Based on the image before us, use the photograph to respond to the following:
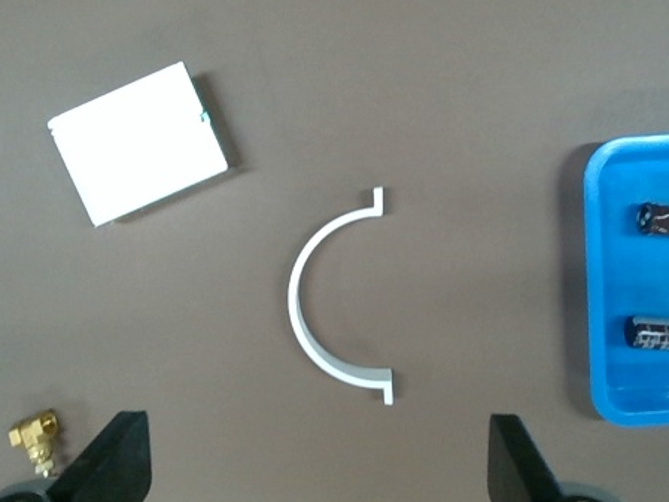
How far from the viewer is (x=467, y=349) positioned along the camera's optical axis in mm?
551

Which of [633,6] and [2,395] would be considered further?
[2,395]

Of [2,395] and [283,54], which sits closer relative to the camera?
[283,54]

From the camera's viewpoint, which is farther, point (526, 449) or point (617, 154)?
point (617, 154)

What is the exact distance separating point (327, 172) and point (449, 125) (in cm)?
12.0

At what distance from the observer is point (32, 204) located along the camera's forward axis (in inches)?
21.67

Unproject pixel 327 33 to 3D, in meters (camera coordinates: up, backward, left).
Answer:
(0.197, -0.516, 0.006)

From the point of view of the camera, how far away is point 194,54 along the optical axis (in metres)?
0.524

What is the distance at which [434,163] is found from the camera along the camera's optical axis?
0.527 metres

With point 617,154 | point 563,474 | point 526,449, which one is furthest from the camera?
point 563,474

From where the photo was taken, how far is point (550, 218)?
530mm

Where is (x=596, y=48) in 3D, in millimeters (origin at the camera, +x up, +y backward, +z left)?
(184, -506, -238)

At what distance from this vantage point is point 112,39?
52.5cm

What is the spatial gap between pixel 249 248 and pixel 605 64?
0.368 meters

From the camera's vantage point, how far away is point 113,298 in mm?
560

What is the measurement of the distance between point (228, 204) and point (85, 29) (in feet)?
0.676

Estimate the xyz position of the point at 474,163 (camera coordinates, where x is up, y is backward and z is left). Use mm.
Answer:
(81, -526, -129)

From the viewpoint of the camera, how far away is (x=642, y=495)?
0.566 m

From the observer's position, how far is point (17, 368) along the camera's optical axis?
1.885 ft

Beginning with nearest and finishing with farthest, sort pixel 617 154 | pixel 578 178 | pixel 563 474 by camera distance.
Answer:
pixel 617 154
pixel 578 178
pixel 563 474

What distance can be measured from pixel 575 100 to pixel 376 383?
12.50 inches

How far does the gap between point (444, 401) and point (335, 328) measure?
127mm

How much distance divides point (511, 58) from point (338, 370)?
0.325 meters
